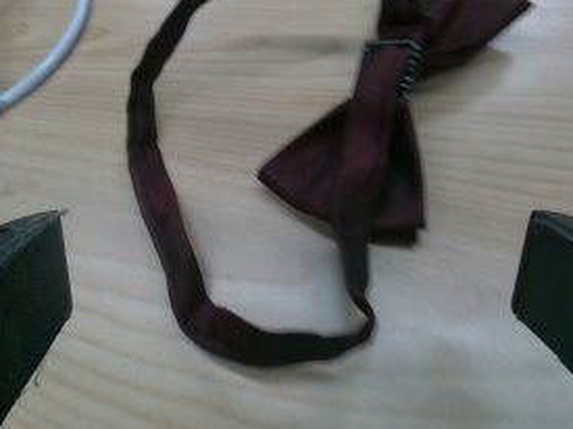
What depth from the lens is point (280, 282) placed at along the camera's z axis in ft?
0.499

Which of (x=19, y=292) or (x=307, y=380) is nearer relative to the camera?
(x=19, y=292)

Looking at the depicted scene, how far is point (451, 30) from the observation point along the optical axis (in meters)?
0.176

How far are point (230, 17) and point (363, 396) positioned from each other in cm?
17.3

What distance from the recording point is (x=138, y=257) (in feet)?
0.531

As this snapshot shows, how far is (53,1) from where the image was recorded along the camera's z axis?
23.5 centimetres

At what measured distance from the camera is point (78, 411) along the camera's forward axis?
0.461ft

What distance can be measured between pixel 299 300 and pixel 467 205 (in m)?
0.065

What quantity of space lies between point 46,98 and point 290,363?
0.537 ft

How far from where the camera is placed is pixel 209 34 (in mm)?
208

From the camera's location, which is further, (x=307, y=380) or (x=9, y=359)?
(x=307, y=380)

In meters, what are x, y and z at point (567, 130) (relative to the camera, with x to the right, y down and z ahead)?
(0.098, -0.030, 0.164)

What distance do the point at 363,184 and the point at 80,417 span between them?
0.116 meters

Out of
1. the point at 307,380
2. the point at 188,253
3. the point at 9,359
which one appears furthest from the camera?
the point at 188,253

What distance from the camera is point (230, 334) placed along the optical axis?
5.68 inches

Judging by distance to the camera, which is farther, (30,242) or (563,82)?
(563,82)

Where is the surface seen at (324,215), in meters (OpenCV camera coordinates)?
(0.013, 0.000, 0.157)

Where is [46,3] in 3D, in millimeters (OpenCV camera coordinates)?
(-131, -116, 235)

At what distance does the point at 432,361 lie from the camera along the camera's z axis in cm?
13.6

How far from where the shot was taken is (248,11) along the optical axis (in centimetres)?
21.2

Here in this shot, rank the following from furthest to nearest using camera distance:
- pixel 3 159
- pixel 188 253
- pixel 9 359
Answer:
pixel 3 159, pixel 188 253, pixel 9 359

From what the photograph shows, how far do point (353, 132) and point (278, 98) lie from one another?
47 mm
